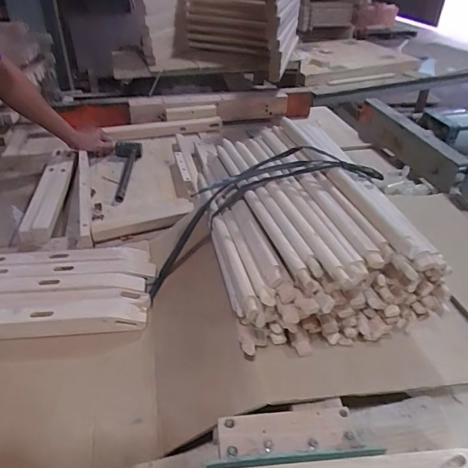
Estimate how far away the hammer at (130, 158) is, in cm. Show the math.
Opposite edges: (121, 141), (121, 203)
Physical span across the view: about 17.8 cm
Apparent span = 203 - 141 = 62 px
Focal length: about 400 px
Depth = focal length * physical span / apparent span = 400 * 17.8 / 62 = 114.8 cm
